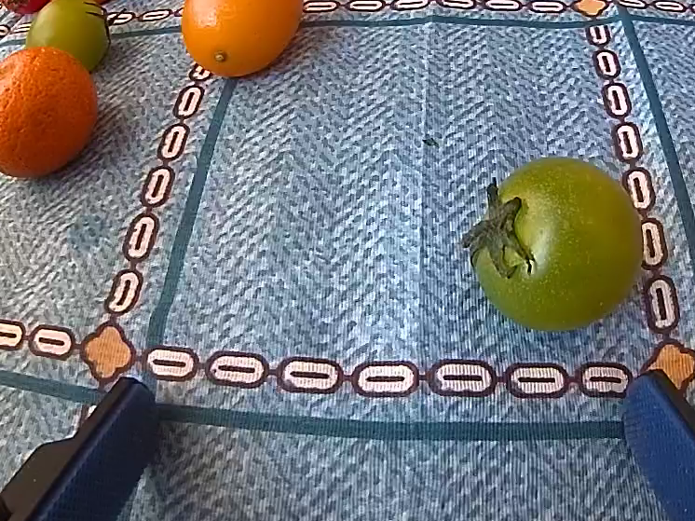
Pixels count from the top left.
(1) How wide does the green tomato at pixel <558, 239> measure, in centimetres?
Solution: 3.3 cm
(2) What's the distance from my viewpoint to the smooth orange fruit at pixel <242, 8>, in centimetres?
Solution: 15.1 cm
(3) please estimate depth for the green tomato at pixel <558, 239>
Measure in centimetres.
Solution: 9.9 cm
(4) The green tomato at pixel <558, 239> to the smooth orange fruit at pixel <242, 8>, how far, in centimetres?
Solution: 10.8 cm
